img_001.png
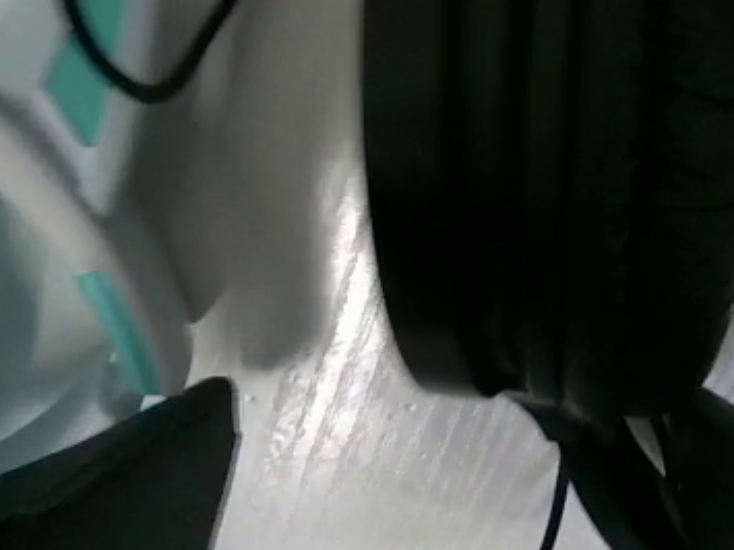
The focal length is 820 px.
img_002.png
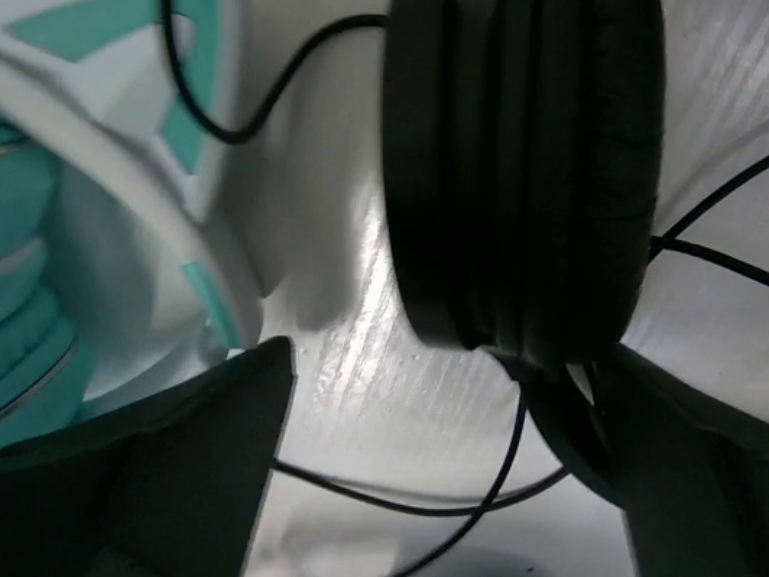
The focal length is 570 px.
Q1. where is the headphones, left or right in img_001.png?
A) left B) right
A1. B

